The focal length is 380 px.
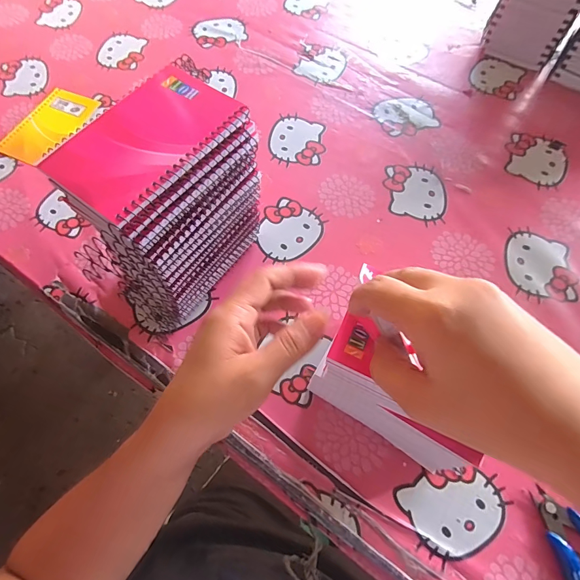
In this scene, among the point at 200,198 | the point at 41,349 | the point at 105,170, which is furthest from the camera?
the point at 41,349

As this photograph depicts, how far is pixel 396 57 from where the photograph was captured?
585 millimetres

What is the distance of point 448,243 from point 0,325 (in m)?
1.465

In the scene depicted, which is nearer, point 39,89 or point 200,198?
point 200,198

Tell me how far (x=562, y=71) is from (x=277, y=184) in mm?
442

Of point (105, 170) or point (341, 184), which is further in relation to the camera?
point (341, 184)

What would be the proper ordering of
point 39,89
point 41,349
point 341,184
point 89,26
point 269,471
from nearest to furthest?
1. point 269,471
2. point 341,184
3. point 39,89
4. point 89,26
5. point 41,349

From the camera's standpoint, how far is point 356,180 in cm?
47.7

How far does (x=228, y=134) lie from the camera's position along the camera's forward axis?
27.0 cm

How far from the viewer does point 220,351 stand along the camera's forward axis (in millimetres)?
212

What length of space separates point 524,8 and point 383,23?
19.1 centimetres

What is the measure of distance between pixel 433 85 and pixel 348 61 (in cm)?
12.8

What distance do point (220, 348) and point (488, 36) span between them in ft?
2.077

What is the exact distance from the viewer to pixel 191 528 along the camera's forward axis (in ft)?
1.406

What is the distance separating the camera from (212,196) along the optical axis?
298 mm

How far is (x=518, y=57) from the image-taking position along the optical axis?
583 millimetres

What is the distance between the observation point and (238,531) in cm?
43.7

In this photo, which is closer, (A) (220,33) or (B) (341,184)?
(B) (341,184)

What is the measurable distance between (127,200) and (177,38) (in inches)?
19.59

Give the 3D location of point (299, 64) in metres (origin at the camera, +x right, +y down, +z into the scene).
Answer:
(0.010, -0.334, 0.569)

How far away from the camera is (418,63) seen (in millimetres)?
580

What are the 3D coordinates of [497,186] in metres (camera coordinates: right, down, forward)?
(0.249, -0.125, 0.485)

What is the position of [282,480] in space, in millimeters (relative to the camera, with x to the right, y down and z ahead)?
(-8, 165, 321)
